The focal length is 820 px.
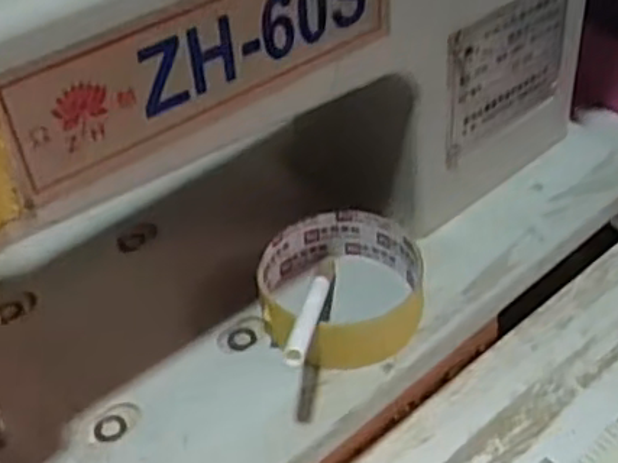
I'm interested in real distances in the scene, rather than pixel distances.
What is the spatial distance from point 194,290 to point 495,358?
0.561ft

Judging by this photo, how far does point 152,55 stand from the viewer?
279 millimetres

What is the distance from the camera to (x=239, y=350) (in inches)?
15.67

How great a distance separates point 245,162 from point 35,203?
0.23 m

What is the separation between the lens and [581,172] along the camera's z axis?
0.48 metres

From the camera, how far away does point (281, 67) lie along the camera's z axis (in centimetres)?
31.7

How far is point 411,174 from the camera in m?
0.42

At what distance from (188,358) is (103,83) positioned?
0.548 ft

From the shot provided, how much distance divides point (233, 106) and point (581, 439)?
9.68 inches

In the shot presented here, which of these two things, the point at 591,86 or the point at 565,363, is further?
the point at 591,86

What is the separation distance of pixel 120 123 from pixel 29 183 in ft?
0.12

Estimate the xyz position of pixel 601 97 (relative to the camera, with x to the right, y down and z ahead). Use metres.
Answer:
(0.229, -0.105, 0.633)

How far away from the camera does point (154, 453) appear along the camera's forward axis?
356 millimetres

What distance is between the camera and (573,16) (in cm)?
44.7

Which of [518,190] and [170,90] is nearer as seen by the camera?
[170,90]

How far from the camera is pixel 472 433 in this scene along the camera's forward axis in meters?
0.41

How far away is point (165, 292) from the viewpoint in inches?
17.00

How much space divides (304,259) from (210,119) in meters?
0.14

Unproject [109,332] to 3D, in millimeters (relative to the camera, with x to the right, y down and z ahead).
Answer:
(-103, 52, 424)

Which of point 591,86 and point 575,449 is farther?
point 591,86

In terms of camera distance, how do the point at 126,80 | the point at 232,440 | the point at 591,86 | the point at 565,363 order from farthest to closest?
1. the point at 591,86
2. the point at 565,363
3. the point at 232,440
4. the point at 126,80

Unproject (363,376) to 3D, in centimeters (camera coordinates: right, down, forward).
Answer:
(2.6, 6.8, 37.9)

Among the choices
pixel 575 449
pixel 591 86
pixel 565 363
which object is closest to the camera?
pixel 575 449
